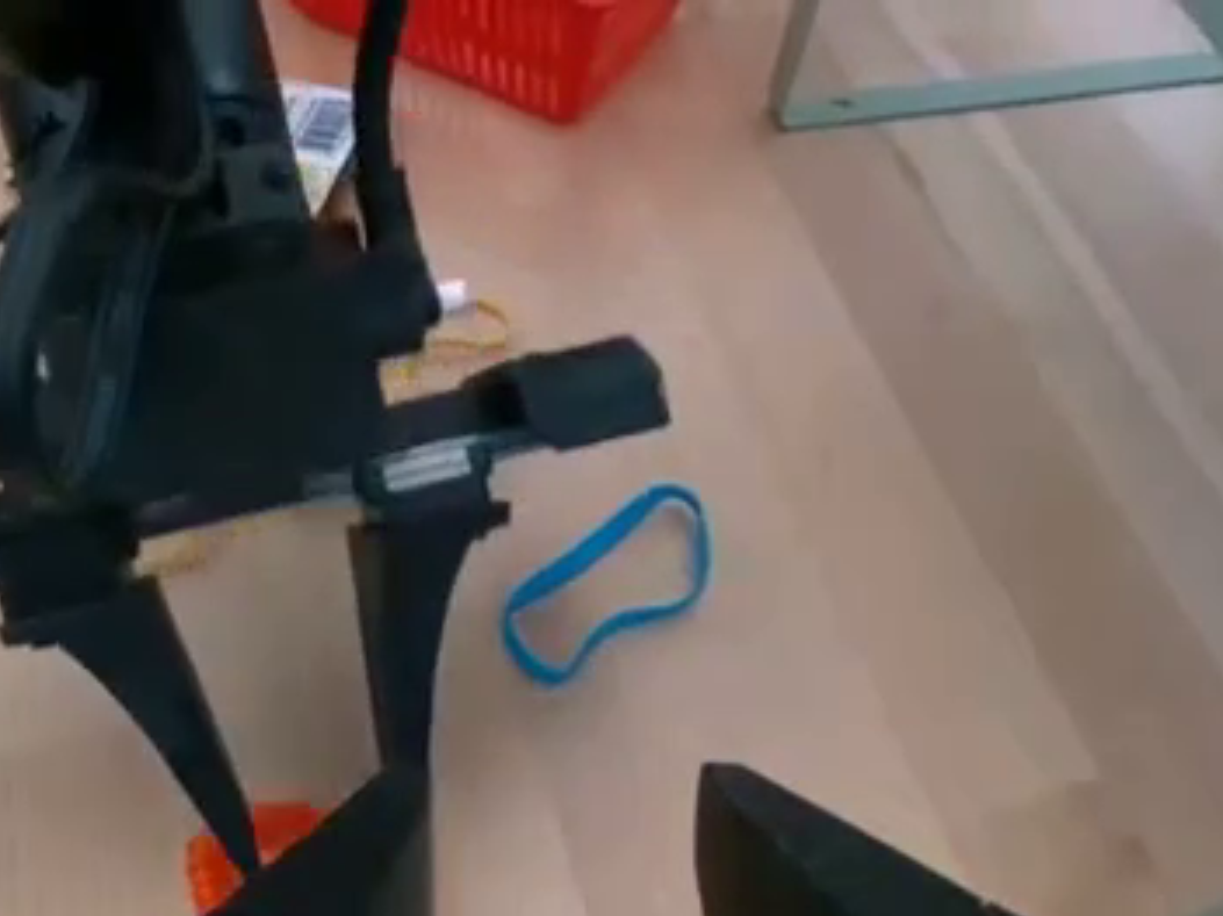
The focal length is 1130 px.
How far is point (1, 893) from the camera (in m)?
0.264
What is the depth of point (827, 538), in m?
0.320
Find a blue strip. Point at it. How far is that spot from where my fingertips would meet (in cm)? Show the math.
Where the fingertips would meet: pixel (581, 817), depth ≈ 10.9 cm
Blue strip: pixel (667, 492), depth ≈ 32.3 cm
Ahead = object depth − fingertip depth = 32.3 − 10.9 = 21.4 cm
Right of the fingertips ≈ 4.5 cm
Down from the fingertips ≈ -5.6 cm
Total distance = √(ahead² + right² + down²) = √(21.4² + 4.5² + (-5.6)²) = 22.6 cm
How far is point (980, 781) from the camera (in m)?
0.286
